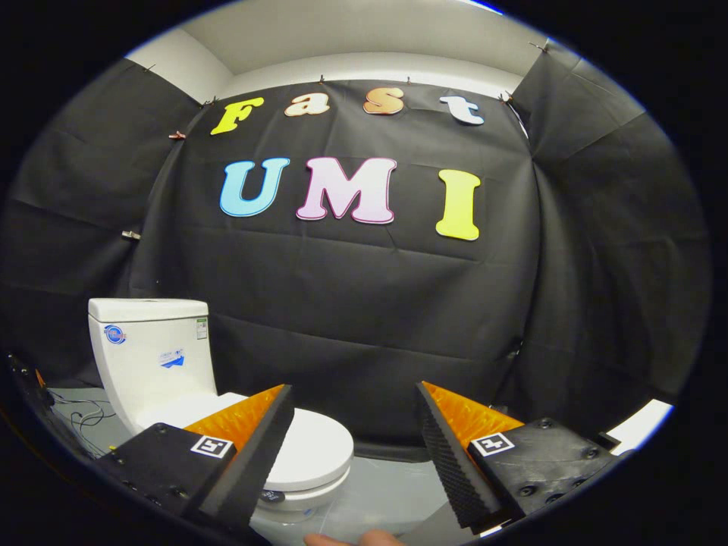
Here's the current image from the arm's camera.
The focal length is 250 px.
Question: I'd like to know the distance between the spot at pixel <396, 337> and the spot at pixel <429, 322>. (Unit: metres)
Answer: 0.114 m

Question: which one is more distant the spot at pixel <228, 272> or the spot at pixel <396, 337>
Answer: The spot at pixel <228, 272>

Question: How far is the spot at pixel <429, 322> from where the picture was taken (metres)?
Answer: 0.741 m

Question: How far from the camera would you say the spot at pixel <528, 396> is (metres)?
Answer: 0.606 m

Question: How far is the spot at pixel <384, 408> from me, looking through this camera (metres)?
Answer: 0.715 m

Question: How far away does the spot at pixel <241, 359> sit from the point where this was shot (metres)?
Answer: 0.799 m

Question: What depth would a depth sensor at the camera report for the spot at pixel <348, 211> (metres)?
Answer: 0.830 m

